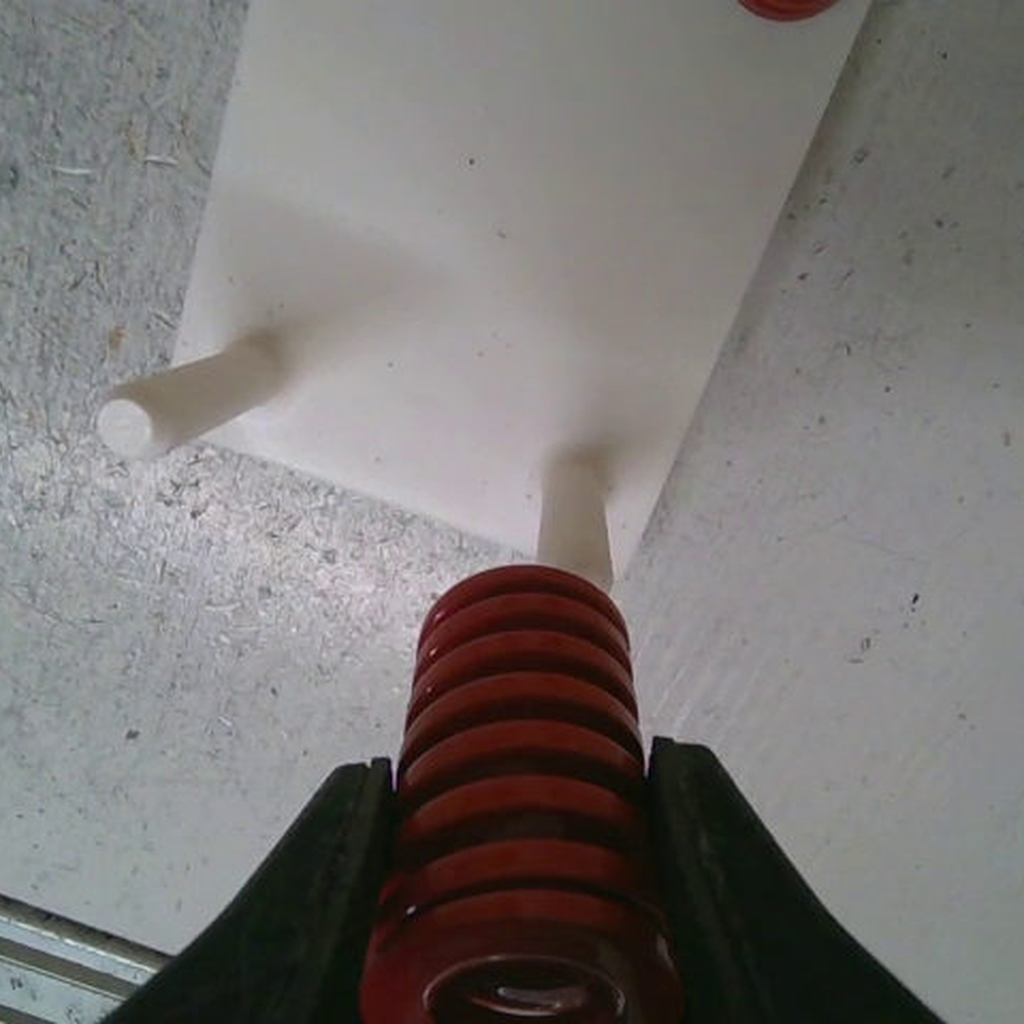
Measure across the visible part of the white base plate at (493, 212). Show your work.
Real span ≈ 12.6 cm
Opposite edges: (229, 110), (743, 293)
Span in the image = √((743 − 229)² + (293 − 110)²) = 546 px
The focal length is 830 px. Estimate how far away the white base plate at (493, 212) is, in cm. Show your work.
Depth = focal length × real span / span in the image = 830 × 12.6 / 546 = 19.2 cm
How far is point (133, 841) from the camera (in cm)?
26.0
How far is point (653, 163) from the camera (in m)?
0.18
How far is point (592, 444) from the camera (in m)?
0.20
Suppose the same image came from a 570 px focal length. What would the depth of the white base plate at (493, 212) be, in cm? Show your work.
Depth = focal length × real span / span in the image = 570 × 12.6 / 546 = 13.2 cm
